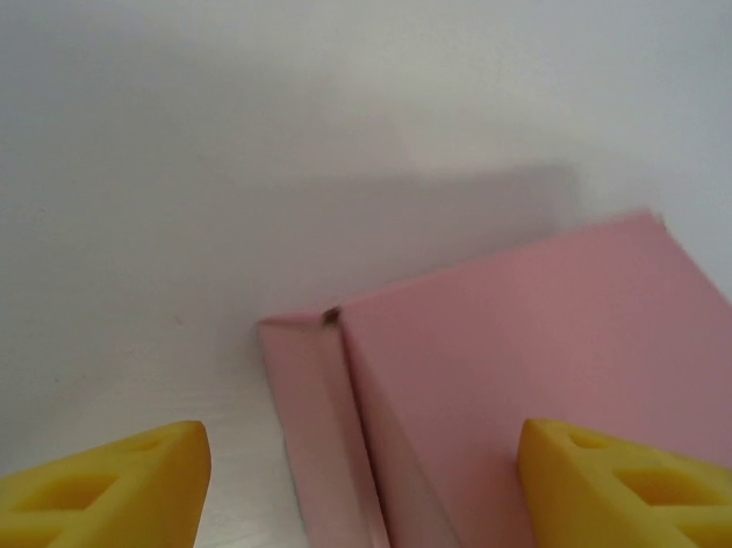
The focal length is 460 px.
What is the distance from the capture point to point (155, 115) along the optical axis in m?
0.116

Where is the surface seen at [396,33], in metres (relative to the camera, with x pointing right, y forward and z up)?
(0.011, 0.162, 0.086)

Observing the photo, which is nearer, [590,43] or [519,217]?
[519,217]

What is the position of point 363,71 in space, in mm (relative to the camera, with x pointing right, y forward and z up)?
(-1, 153, 68)

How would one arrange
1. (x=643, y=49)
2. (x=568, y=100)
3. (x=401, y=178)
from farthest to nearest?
(x=643, y=49), (x=568, y=100), (x=401, y=178)

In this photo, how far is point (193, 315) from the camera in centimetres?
11.8

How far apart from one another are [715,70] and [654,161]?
125 mm

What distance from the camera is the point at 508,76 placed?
0.195 meters

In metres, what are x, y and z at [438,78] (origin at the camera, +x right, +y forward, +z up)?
(0.027, 0.172, 0.074)

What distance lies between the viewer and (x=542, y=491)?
3.31 inches

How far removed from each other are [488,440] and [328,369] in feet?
0.123

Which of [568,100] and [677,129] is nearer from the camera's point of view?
[568,100]

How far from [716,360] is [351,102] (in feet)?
0.453

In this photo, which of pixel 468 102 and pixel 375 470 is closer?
pixel 375 470

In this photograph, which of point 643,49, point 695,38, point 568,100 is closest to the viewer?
point 568,100

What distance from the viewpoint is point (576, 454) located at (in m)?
0.074

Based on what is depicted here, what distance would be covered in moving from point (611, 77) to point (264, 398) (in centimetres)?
24.1

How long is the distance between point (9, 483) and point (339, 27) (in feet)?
0.479

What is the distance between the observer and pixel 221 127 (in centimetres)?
12.5

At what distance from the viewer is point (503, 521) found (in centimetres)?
8.9

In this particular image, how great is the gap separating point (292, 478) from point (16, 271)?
8.8 cm

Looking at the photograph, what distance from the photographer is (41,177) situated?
10.2 cm

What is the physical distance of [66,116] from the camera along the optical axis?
0.105m
